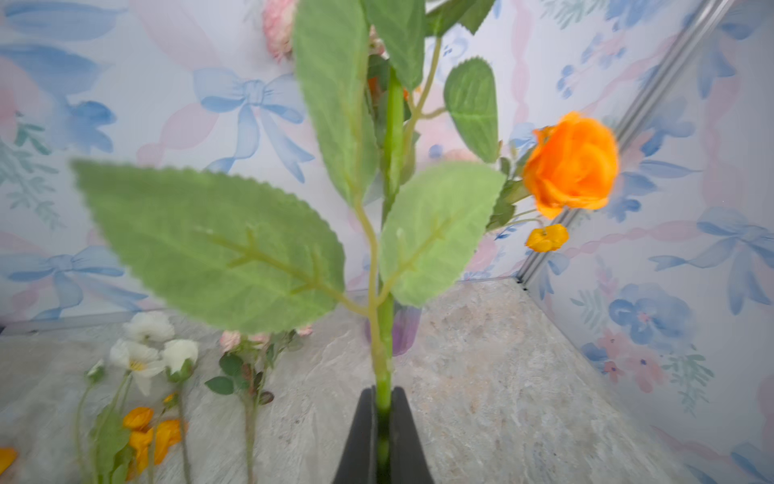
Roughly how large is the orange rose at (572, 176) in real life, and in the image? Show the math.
True size ≈ 6.3 cm
Endpoints: (560, 121), (579, 207)
Apparent size = √((579 − 560)² + (207 − 121)²) = 88 px
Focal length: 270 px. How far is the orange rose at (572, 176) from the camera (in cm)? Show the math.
Distance from the camera = focal length × true size / apparent size = 270 × 6.3 / 88 = 19.3 cm
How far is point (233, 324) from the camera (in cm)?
7.2
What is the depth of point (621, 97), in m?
0.60
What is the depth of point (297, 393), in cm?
45.4
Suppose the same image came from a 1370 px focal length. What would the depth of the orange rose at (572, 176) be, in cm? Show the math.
Distance from the camera = focal length × true size / apparent size = 1370 × 6.3 / 88 = 98.1 cm
